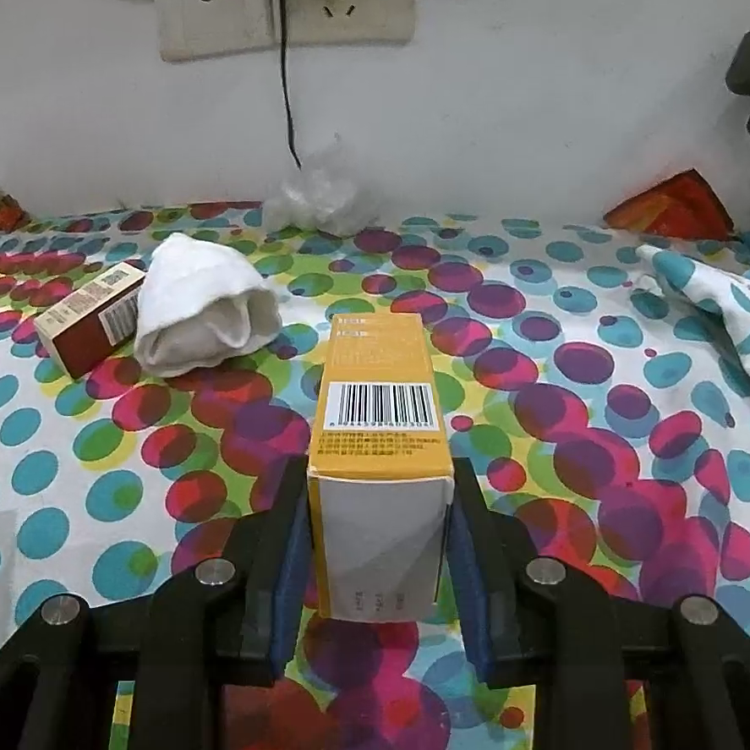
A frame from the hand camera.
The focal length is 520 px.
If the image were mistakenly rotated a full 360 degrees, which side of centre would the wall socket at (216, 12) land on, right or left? Left
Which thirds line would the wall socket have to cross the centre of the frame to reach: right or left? Right
